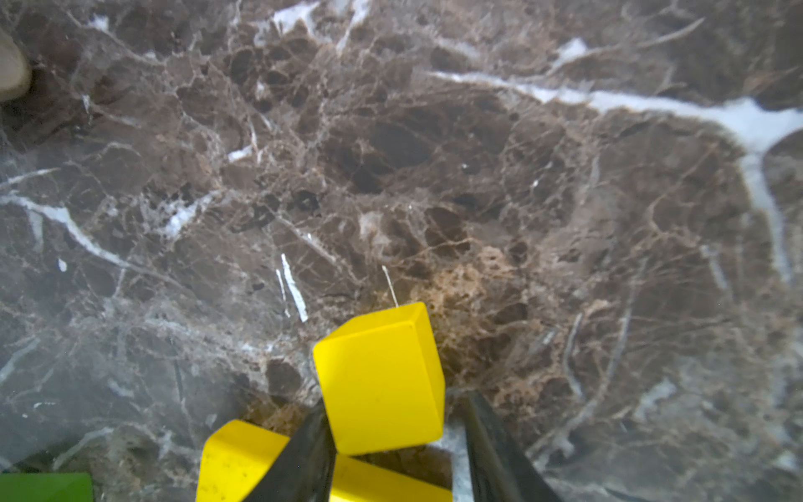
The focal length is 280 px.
(1) Treating the image as a 2D array with row 0 at the bottom, is the small yellow block at (377, 363) in a higher-numbered row than the lime-green block at (73, 482)? Format: JSON
Solution: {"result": "yes"}
(2) From the viewpoint of someone standing in front of the camera but facing away from the lens, on which side, left or right, does the small yellow block at (377, 363) sit relative to the lime-green block at (73, 482)? Format: JSON
Solution: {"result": "right"}
(3) When swapping the small yellow block at (377, 363) and the lime-green block at (73, 482), which object travels toward the right of the frame: the lime-green block at (73, 482) or the small yellow block at (377, 363)? Format: JSON
Solution: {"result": "the lime-green block"}
(4) Sorting by position in the frame with the lowest in the image listed first, which of the small yellow block at (377, 363) or the lime-green block at (73, 482) comes first? Format: JSON
Solution: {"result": "the lime-green block"}
